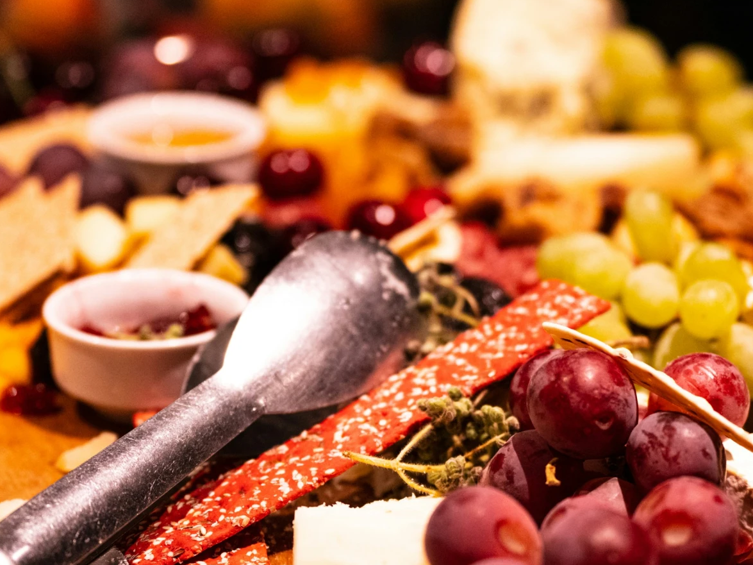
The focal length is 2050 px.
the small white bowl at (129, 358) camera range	587 mm
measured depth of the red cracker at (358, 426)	547 mm
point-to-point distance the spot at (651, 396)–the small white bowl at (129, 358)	158 mm
